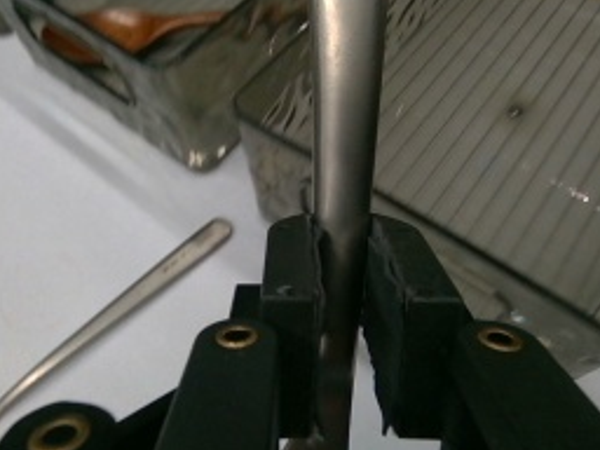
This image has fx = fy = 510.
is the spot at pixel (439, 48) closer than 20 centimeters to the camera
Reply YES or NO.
NO.
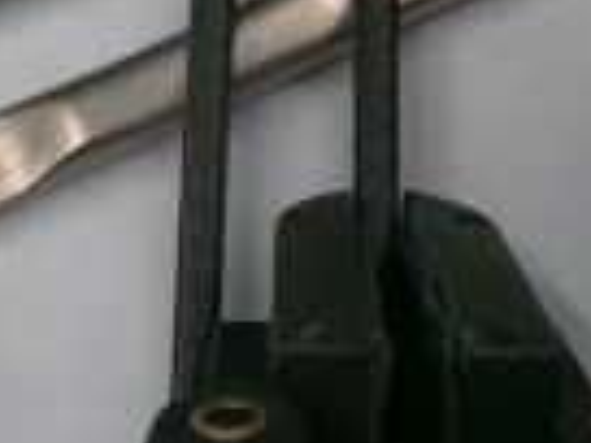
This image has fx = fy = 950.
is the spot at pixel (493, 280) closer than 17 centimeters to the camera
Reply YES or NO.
YES.
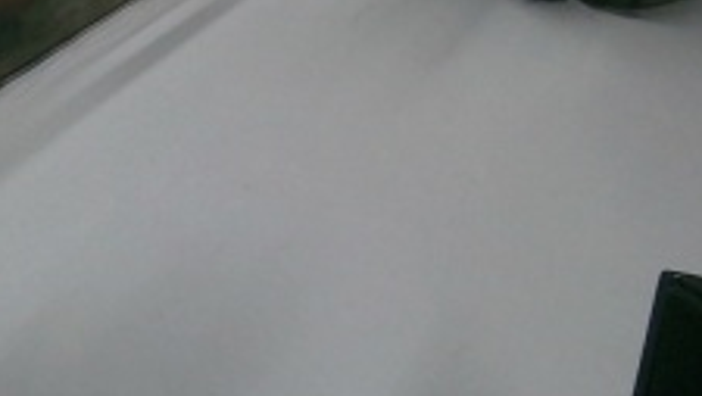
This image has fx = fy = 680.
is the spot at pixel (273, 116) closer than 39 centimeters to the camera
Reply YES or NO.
YES.
